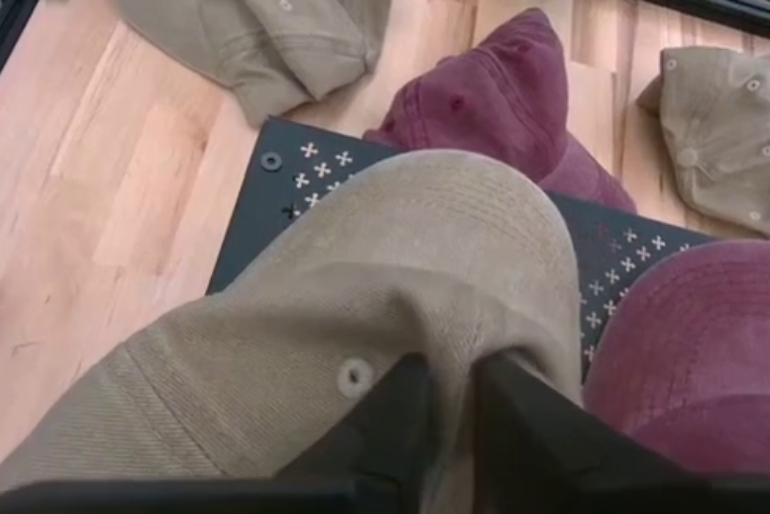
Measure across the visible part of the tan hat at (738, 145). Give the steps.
Physical size ≈ 13.4 cm
Opposite edges: (715, 216), (767, 56)
Apparent size = √((767 - 715)² + (216 - 56)²) = 168 px
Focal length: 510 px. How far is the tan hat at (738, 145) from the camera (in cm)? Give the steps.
Distance from the camera = focal length · physical size / apparent size = 510 · 13.4 / 168 = 40.7 cm
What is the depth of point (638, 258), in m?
0.25
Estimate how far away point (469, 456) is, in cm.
9.9
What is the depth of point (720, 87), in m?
0.40
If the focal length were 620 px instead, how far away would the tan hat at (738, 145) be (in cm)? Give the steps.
Distance from the camera = focal length · physical size / apparent size = 620 · 13.4 / 168 = 49.5 cm
